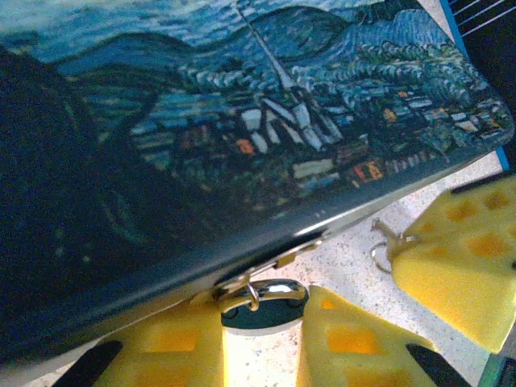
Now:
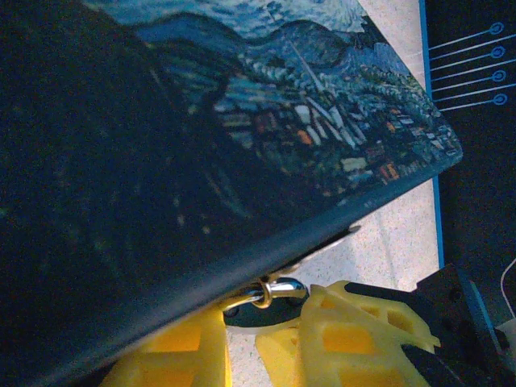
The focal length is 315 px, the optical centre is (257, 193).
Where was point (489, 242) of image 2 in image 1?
out of view
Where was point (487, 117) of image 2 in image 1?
out of view
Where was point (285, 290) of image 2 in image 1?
moved
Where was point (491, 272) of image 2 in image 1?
out of view
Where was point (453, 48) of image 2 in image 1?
out of view
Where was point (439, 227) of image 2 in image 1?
[502, 158]
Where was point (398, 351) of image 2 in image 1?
on the gripper
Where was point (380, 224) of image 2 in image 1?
hidden
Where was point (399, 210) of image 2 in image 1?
hidden
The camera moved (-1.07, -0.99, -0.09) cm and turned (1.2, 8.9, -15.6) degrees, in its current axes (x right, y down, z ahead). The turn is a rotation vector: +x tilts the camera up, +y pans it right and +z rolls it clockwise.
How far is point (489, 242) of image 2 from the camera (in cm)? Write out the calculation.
Match in image 1: out of view, so can't triangulate
Estimated depth: about 53.4 cm
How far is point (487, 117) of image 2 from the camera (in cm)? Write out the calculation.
Match in image 1: out of view, so can't triangulate
Estimated depth: about 51.3 cm
